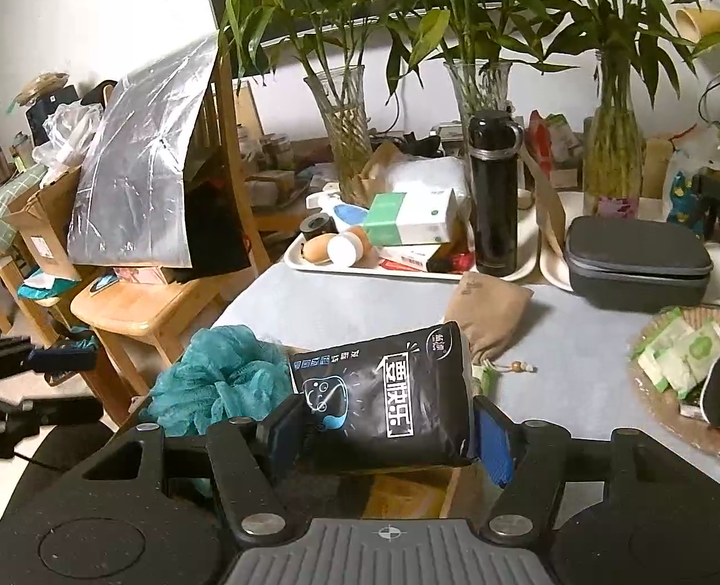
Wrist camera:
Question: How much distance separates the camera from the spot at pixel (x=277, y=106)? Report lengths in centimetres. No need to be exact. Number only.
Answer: 138

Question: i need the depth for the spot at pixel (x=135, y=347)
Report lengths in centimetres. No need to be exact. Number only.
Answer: 115

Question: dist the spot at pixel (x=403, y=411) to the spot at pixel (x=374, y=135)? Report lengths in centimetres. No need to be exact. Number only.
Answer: 113

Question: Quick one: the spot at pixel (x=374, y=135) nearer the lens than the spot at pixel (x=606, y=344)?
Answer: No.

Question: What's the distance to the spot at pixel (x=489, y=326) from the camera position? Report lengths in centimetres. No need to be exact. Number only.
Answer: 49

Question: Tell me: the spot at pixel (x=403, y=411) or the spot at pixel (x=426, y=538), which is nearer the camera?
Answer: spot at pixel (x=426, y=538)

